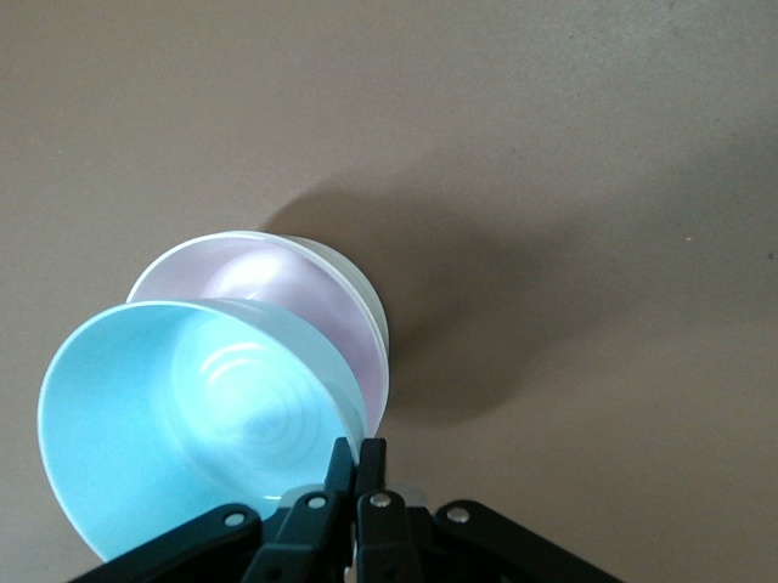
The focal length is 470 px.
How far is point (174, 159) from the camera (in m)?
0.23
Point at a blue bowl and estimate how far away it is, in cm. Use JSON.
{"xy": [182, 413], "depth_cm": 19.6}
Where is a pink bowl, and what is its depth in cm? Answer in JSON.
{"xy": [278, 273], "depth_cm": 22.4}
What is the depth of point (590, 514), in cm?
23.1
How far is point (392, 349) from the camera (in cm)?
22.9
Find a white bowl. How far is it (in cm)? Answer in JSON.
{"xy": [373, 318], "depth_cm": 21.2}
